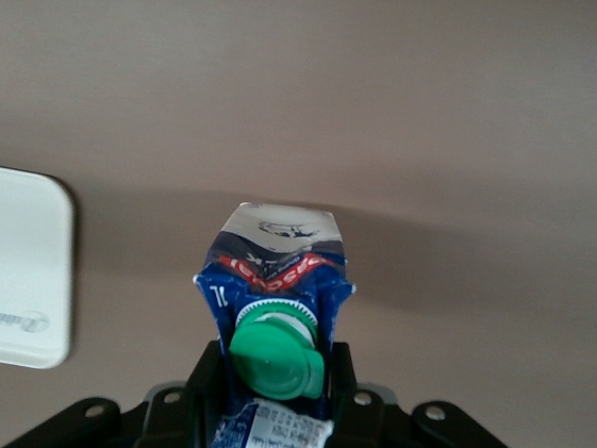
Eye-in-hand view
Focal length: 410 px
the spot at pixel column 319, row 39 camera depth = 14.2 in
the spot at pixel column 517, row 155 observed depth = 15.0 in
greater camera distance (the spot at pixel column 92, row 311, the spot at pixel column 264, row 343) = the spot at pixel column 92, row 311
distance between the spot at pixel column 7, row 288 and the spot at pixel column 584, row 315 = 23.9 in
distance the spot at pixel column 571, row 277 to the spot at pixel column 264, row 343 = 15.6 in
